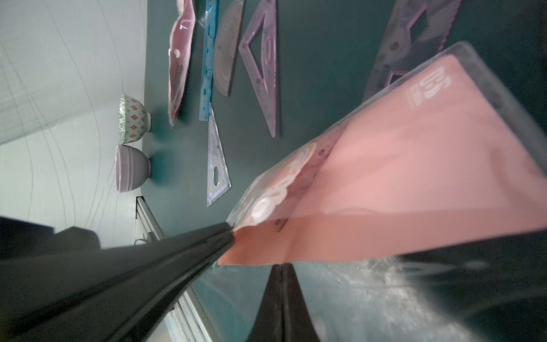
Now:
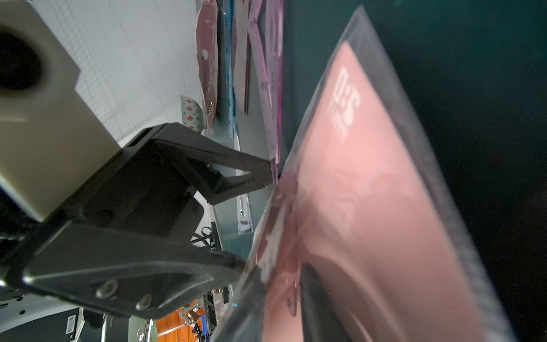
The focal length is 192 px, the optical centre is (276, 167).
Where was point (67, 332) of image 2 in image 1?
out of view
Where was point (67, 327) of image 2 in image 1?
out of view
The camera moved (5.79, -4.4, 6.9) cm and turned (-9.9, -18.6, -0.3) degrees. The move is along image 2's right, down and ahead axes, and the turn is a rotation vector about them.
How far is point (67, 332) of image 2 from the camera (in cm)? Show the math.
Same point in image 1: out of view, so can't triangulate
Depth ≈ 69.7 cm
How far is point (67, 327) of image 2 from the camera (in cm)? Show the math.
Same point in image 1: out of view, so can't triangulate
Depth ≈ 70.2 cm
